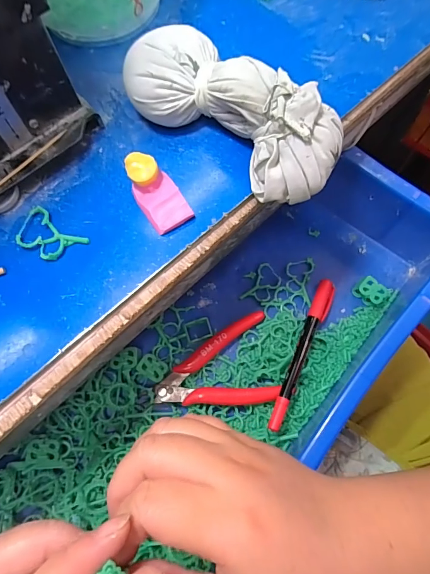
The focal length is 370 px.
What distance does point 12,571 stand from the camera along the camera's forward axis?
131 millimetres

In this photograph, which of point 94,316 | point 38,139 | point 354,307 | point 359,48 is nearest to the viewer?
point 94,316

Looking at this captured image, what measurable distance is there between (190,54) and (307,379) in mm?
257

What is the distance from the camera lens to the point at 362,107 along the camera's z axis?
0.246 m

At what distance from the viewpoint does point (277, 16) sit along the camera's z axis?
272 millimetres

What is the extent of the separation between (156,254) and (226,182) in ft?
0.206

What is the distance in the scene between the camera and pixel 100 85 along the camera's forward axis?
0.258 meters

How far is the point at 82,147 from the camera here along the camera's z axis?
240 mm

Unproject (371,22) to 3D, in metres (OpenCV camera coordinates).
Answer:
(0.113, -0.190, 0.265)

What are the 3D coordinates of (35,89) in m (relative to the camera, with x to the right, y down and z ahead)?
(-0.099, -0.109, 0.204)

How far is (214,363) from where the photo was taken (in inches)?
12.79

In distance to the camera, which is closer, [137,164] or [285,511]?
[285,511]

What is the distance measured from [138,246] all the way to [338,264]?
0.693 feet

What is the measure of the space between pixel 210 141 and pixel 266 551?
21.7 cm

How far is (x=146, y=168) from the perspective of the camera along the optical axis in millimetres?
213

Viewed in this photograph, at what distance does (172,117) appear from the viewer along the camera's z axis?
8.80 inches

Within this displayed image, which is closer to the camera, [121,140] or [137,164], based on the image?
[137,164]

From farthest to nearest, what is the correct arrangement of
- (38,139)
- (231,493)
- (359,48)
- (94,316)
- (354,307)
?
(354,307), (359,48), (38,139), (94,316), (231,493)

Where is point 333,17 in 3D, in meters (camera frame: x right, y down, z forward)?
(0.086, -0.197, 0.269)

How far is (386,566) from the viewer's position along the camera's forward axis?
15.5 cm

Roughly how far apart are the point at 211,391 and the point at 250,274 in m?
0.113

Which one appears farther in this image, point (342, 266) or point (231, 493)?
point (342, 266)

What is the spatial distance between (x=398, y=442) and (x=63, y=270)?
305 millimetres
